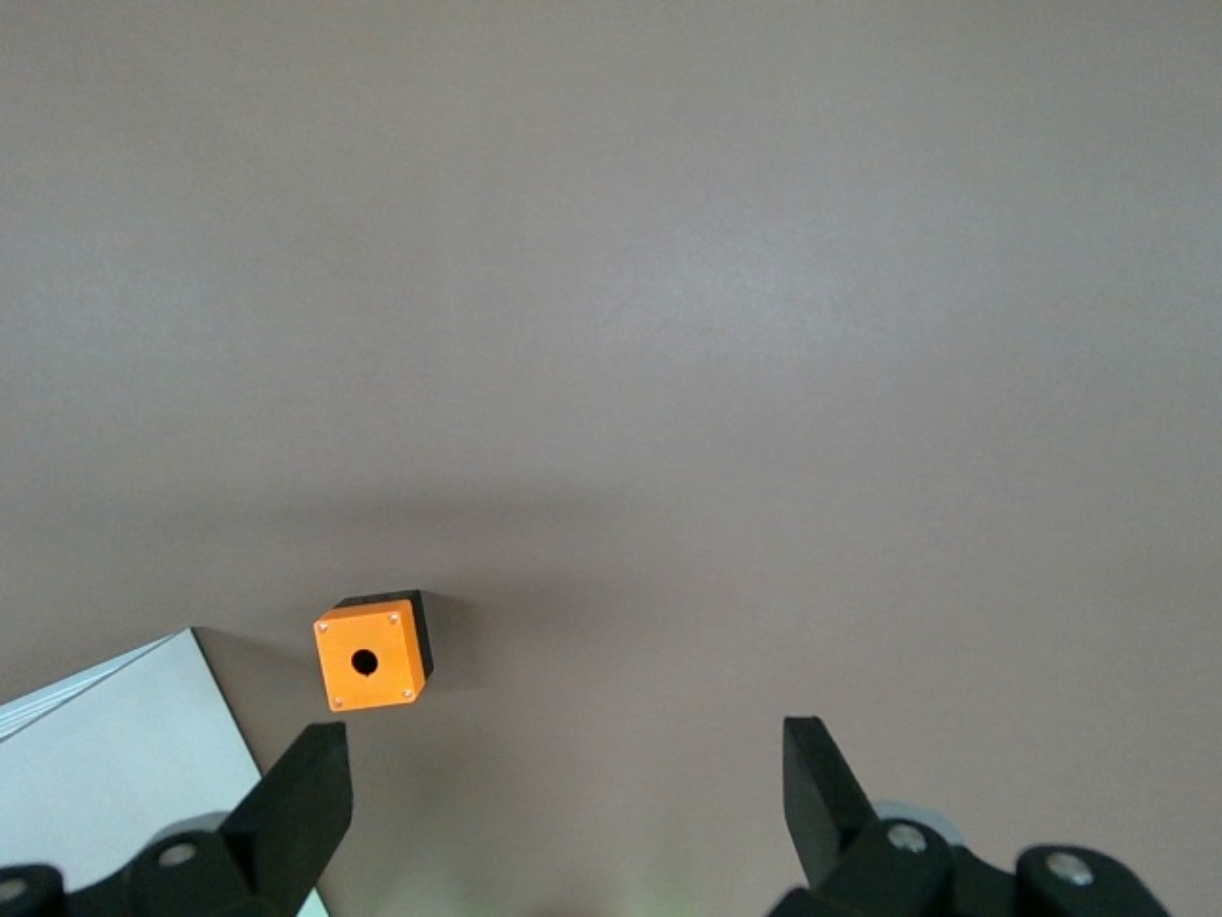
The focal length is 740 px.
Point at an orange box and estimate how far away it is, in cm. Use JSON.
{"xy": [375, 654], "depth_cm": 58.8}
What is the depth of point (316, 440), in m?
0.629
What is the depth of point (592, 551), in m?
0.636
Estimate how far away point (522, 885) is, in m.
0.679
